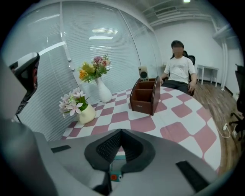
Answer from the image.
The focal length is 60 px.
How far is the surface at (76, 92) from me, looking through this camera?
~276 mm
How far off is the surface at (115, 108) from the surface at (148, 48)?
~1797 mm
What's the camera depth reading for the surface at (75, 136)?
~221 mm
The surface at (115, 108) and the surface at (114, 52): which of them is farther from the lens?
The surface at (114, 52)
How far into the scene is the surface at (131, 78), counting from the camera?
~897 mm
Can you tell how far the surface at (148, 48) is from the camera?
~1163 mm
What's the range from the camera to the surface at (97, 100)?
~591 mm
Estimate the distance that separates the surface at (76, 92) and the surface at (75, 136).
~237 mm
